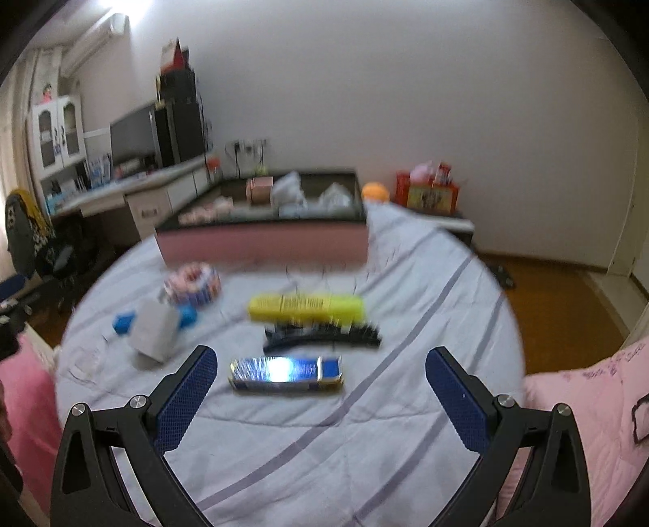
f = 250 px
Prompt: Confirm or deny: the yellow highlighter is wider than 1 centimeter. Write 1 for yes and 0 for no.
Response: 1

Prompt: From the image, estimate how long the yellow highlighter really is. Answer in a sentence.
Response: The length of the yellow highlighter is about 10.1 centimeters.

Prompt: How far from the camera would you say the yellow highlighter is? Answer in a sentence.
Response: The z-distance from the camera to the yellow highlighter is 20.4 centimeters.

